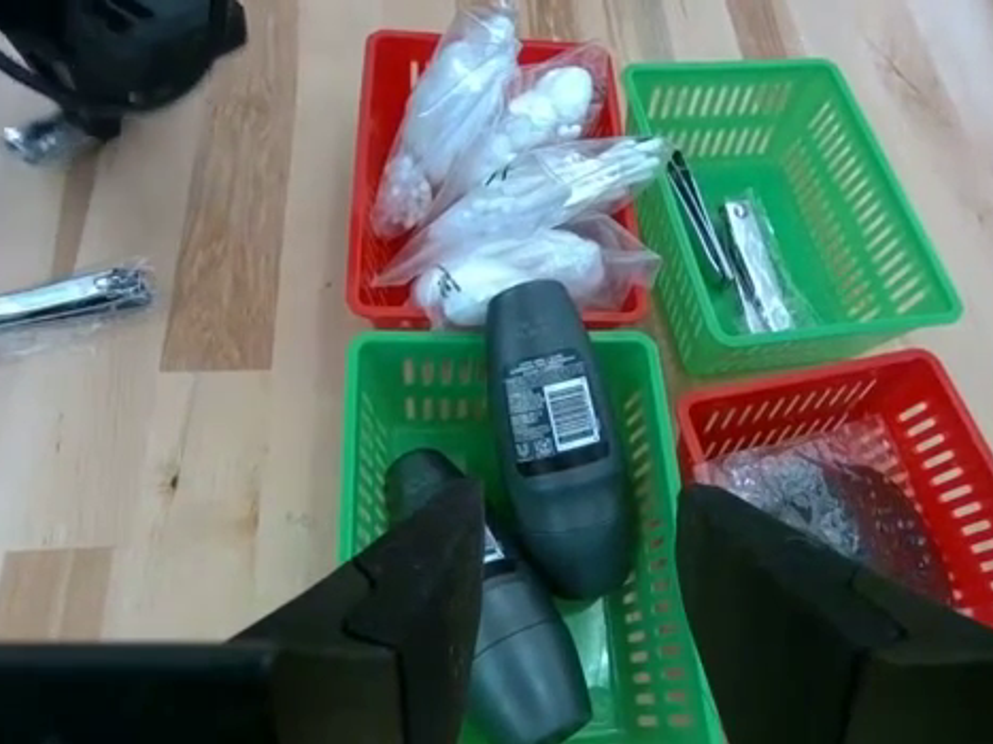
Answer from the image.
- the green basket at x=643, y=638 lateral offset from jaws: right 3.6cm
- the green basket at x=643, y=638 up/down from approach axis (gripper frame): down 11.6cm
- the green basket at x=643, y=638 distance along gripper axis: 10.4cm
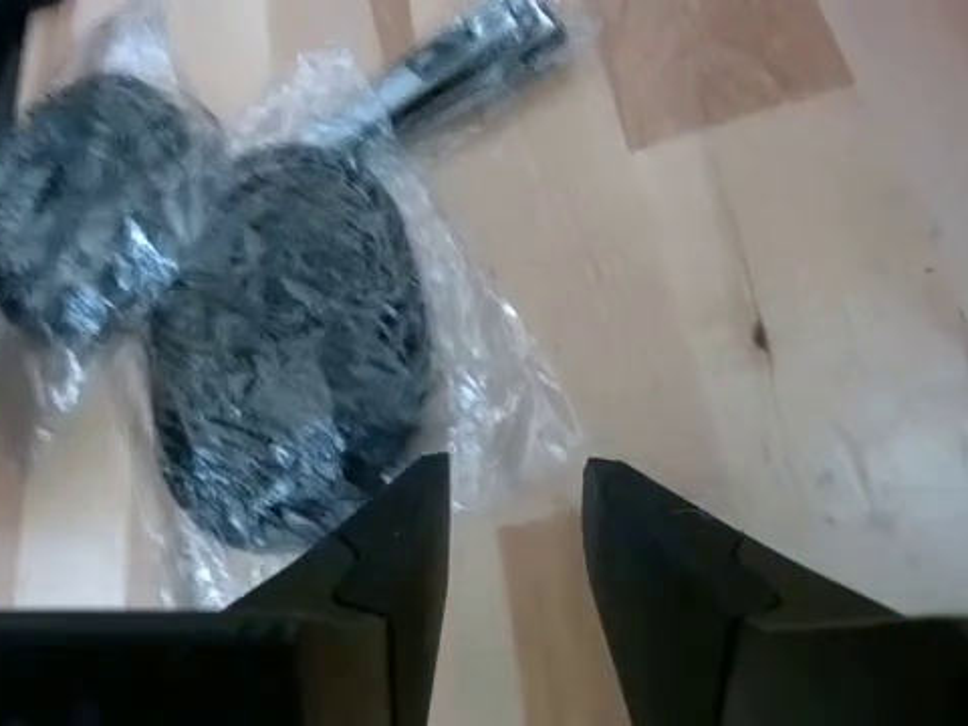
- the discs at x=293, y=333 lateral offset from jaws: left 4.4cm
- the discs at x=293, y=333 up/down from approach axis (gripper frame): up 1.4cm
- the discs at x=293, y=333 distance along gripper axis: 3.7cm
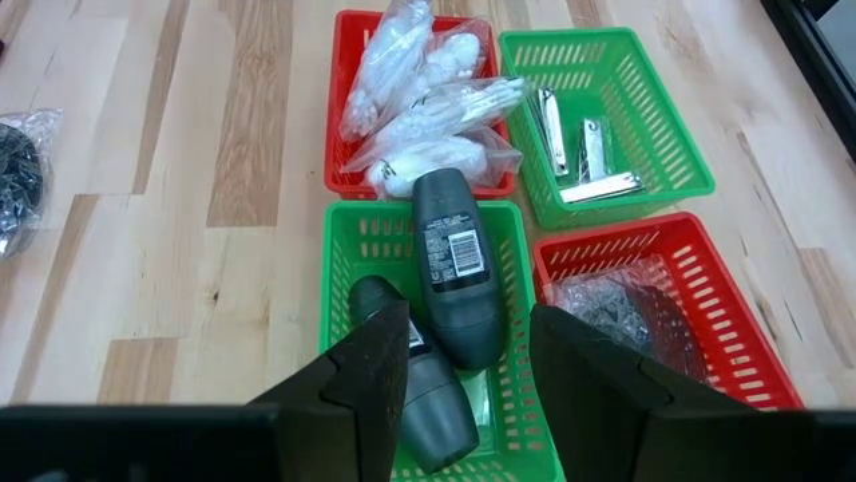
- the bottles at x=468, y=351 lateral offset from jaws: right 1.2cm
- the bottles at x=468, y=351 up/down from approach axis (gripper frame): down 8.4cm
- the wrapped dark disc at x=609, y=307 distance along gripper axis: 12.3cm
